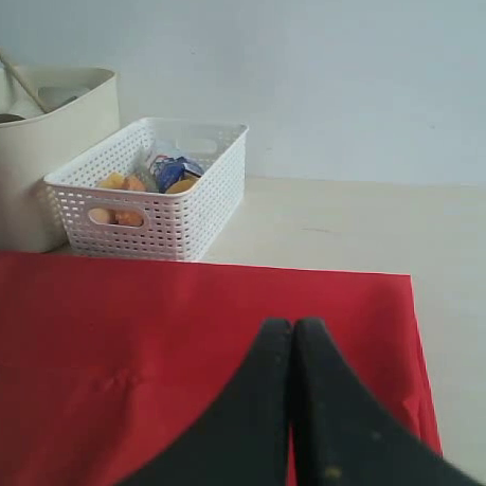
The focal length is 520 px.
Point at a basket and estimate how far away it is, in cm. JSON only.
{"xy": [183, 221], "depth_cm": 48.2}
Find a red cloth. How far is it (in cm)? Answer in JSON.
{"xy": [87, 359], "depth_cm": 39.0}
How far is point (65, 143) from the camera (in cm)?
52.8
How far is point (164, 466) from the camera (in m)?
0.064
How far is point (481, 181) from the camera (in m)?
0.682
